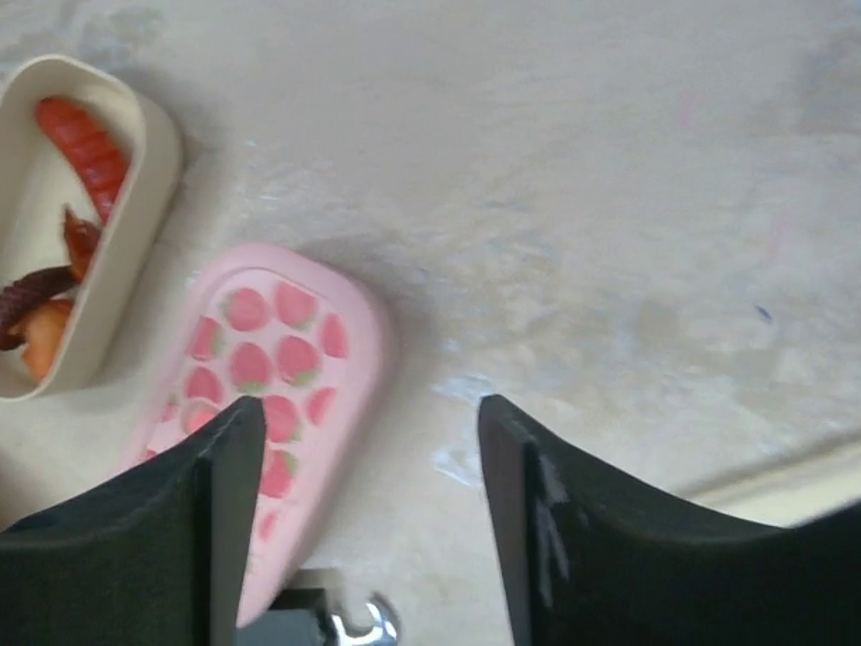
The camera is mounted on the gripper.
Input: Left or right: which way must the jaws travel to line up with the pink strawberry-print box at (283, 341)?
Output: left
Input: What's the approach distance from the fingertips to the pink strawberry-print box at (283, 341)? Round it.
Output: 10 cm
